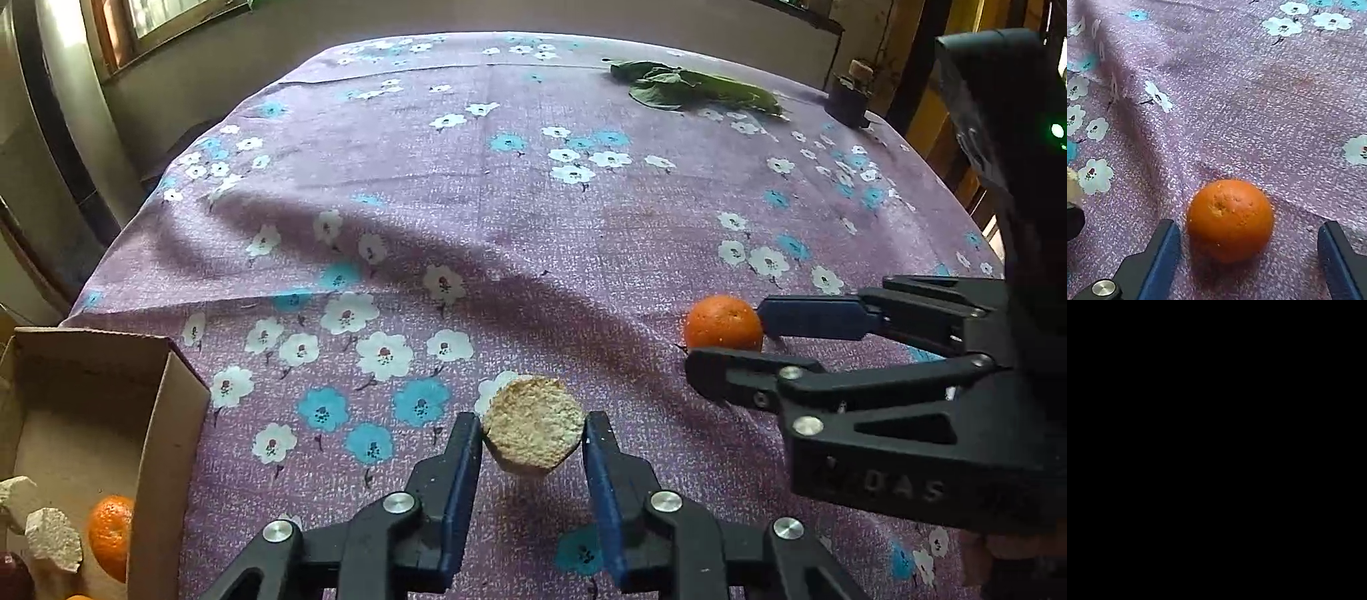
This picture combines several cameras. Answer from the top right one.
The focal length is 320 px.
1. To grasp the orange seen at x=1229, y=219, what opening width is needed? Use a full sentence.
A gripper closing on the orange seen at x=1229, y=219 needs an opening of about 3.4 centimeters.
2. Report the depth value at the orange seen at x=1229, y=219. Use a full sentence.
Relative to the camera, the orange seen at x=1229, y=219 sits at a depth of 11.3 centimeters.
